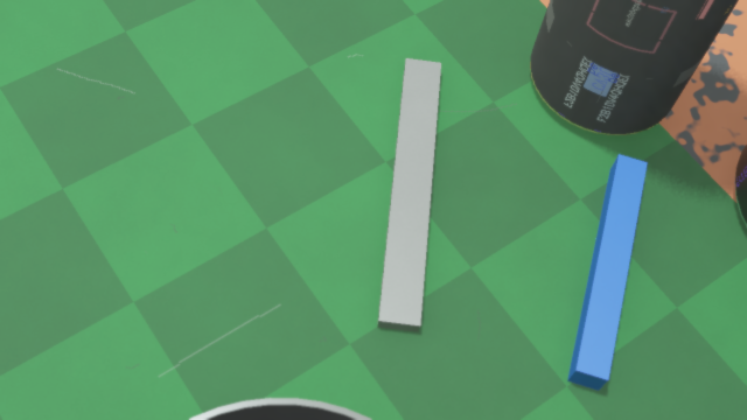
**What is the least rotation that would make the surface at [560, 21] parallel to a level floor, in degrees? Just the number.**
90

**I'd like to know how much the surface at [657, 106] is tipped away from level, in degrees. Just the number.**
90

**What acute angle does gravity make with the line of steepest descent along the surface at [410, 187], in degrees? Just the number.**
90

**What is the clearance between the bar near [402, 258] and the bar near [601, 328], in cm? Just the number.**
4.6

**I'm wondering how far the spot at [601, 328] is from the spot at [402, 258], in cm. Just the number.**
6.3

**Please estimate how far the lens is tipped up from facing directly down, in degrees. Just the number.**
30

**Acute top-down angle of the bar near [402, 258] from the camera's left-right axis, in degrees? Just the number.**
84

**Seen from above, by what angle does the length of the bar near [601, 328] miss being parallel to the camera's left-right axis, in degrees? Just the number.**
73

